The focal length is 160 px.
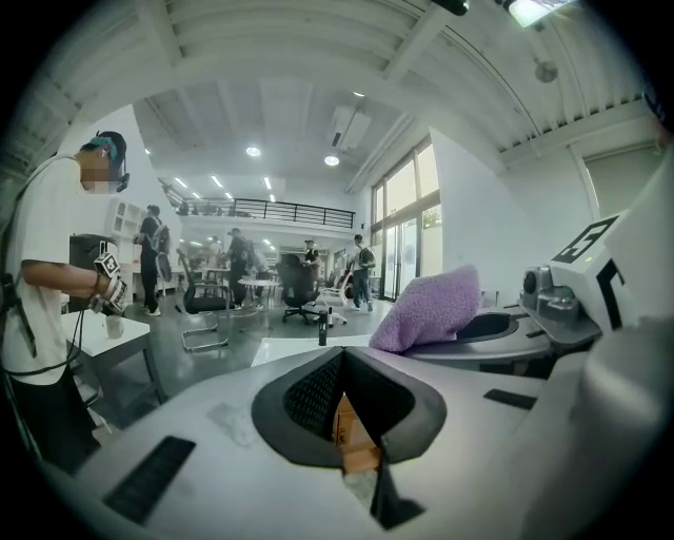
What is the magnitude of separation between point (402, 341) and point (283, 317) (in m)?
2.574

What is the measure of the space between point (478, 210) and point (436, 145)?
67.49 inches

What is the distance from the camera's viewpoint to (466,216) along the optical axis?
6.643ft

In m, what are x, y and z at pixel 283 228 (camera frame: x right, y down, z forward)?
(-2.013, -1.453, 5.426)

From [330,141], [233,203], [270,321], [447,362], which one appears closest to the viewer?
[447,362]

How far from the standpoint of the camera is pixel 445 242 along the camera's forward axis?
94.80 inches

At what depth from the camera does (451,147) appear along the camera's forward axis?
208.3 cm

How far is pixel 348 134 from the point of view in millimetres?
3611

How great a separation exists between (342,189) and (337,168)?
0.916 metres

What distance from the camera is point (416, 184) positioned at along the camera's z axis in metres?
3.456

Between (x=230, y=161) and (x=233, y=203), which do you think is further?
(x=233, y=203)

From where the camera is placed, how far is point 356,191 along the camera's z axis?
5.833 metres

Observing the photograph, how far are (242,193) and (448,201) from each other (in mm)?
6000

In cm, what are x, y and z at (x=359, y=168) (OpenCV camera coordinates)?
(68.5, -349.6, 495.4)

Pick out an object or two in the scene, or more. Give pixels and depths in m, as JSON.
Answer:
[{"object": "cloth", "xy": [428, 310], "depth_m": 0.093}]

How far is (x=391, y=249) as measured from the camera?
4493 mm

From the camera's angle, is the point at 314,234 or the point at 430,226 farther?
the point at 314,234

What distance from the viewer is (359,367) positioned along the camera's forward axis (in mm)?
85
